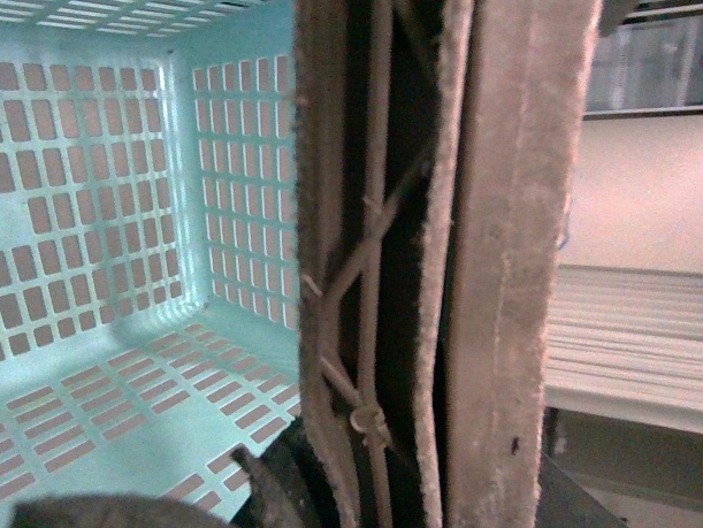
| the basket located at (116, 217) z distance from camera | 31 centimetres |
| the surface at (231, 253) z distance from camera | 35 centimetres |
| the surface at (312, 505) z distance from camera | 8 centimetres |
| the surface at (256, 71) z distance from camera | 28 centimetres |
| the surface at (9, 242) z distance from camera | 27 centimetres |
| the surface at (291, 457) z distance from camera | 8 centimetres |
